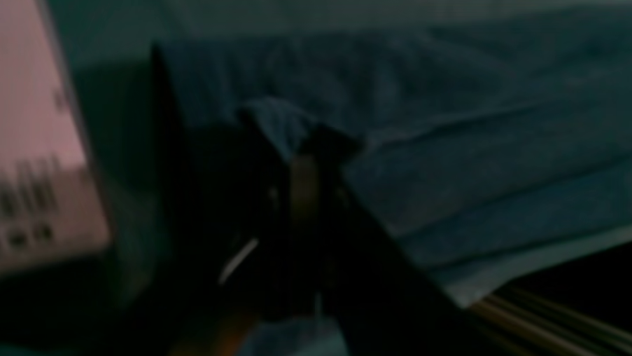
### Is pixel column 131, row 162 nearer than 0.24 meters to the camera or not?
yep

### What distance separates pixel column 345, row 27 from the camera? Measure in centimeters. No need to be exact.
16 centimeters

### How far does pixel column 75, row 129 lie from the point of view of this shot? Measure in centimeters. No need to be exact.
11 centimeters

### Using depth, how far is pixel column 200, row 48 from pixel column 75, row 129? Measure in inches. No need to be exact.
2 inches

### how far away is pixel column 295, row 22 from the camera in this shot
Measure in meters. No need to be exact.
0.15 meters

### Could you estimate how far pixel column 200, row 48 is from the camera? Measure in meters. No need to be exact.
0.13 meters

